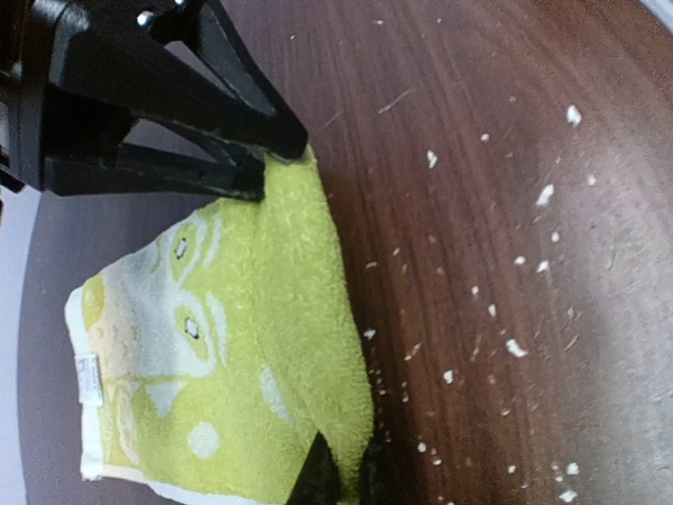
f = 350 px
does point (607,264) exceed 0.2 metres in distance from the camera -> no
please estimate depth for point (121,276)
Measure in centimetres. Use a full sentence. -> Measured from the camera, point (121,276) is 17.3 centimetres away.
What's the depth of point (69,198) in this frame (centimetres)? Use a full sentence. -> The estimated depth of point (69,198) from the camera is 32.1 centimetres.
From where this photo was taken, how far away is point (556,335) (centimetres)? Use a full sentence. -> From the viewpoint of this photo, point (556,335) is 8.6 centimetres away.
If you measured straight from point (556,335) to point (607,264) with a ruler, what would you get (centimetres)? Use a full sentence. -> A string stretched from point (556,335) to point (607,264) would measure 2.5 centimetres.
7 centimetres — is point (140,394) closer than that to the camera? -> no
